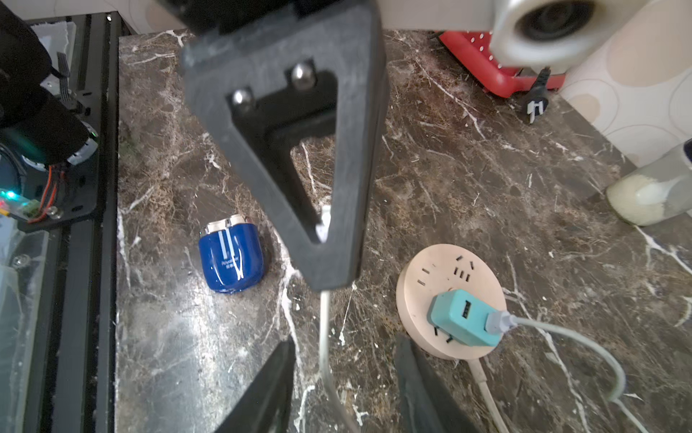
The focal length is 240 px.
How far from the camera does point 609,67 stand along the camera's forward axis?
1.331 ft

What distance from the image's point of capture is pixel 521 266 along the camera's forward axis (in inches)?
11.23

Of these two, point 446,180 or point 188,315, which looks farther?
point 446,180

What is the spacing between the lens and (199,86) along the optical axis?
0.077 metres

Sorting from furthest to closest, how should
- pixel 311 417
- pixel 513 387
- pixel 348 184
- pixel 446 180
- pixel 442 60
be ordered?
1. pixel 442 60
2. pixel 446 180
3. pixel 513 387
4. pixel 311 417
5. pixel 348 184

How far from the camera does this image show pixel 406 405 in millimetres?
84

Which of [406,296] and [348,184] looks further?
[406,296]

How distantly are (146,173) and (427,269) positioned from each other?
1.146ft

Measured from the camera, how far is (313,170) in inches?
12.65

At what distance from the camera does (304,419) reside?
0.206 metres

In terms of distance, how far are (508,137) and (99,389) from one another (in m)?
0.557

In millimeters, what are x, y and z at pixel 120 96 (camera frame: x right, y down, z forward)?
(-328, -162, 352)

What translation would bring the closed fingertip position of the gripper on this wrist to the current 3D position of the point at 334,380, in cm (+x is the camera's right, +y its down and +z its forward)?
(-1.0, 9.0, 12.5)

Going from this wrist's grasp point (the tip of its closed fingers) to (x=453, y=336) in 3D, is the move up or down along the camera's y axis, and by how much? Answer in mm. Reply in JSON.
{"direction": "down", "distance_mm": 50}

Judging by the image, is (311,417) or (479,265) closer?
(311,417)

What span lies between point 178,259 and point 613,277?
501mm

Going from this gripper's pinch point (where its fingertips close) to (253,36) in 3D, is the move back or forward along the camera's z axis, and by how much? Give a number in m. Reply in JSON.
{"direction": "back", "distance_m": 0.023}

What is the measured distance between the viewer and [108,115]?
33.3 cm

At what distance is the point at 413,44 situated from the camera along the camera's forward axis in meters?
0.474

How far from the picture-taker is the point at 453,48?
0.440 metres

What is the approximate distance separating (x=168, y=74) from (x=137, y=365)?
383mm

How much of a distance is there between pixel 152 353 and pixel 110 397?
0.126ft

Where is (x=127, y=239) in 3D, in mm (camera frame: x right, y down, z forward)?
(-236, 24, 262)

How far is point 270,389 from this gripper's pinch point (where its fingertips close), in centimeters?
3.5

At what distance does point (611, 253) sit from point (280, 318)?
0.407 metres

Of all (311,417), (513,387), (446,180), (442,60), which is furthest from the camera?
(442,60)

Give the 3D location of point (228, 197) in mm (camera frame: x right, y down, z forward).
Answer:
(-141, -20, 293)
